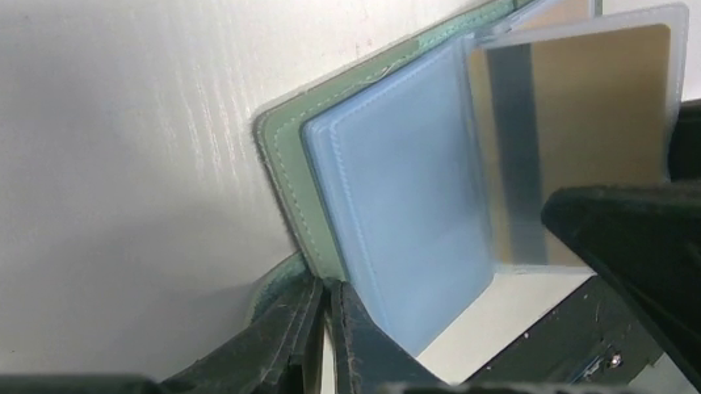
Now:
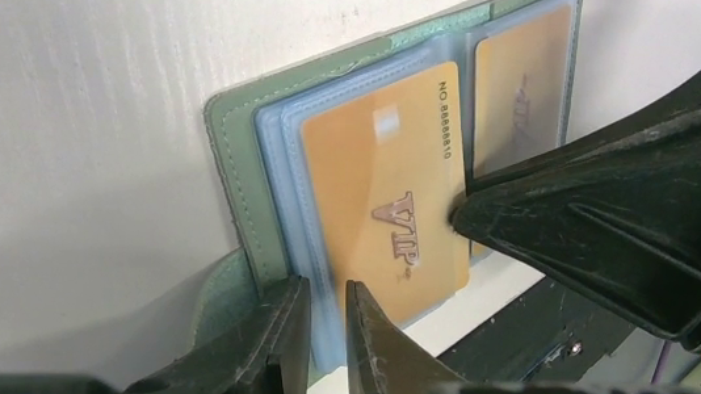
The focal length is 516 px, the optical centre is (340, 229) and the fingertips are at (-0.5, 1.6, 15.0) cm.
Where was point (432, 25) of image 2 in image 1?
[456, 22]
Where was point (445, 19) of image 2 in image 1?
[468, 14]
